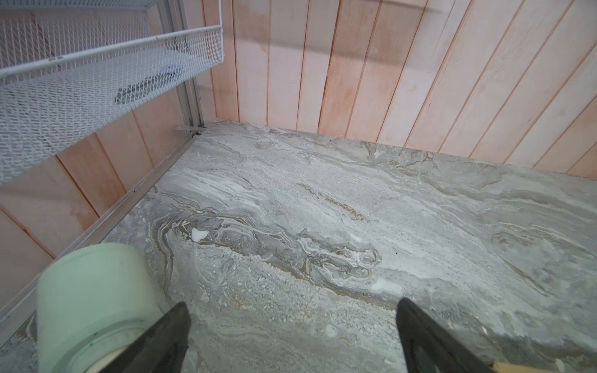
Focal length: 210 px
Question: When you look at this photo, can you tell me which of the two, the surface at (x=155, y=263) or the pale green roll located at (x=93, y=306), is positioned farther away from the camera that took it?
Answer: The surface at (x=155, y=263) is the farther one.

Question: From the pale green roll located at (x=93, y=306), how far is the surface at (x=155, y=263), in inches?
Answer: About 4.7 in.

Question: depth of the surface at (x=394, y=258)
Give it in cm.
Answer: It's roughly 26.2 cm from the lens.

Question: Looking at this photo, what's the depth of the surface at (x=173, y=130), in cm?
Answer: About 44.7 cm.

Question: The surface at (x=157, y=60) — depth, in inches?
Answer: Around 9.5 in.

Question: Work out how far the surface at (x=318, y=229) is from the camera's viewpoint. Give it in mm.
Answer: Close to 283 mm.

